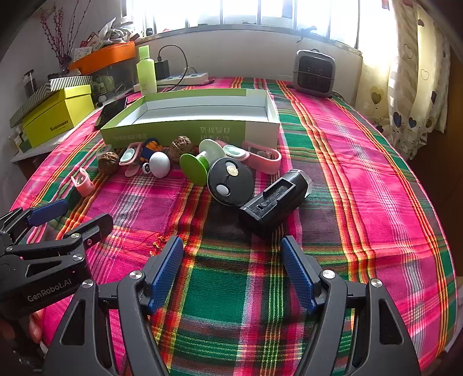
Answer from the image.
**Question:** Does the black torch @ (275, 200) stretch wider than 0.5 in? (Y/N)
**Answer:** Y

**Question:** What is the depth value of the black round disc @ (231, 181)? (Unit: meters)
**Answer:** 0.144 m

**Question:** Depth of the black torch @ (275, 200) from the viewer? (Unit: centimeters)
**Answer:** 12.7 cm

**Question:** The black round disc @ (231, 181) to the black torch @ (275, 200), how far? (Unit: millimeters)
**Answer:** 39 mm

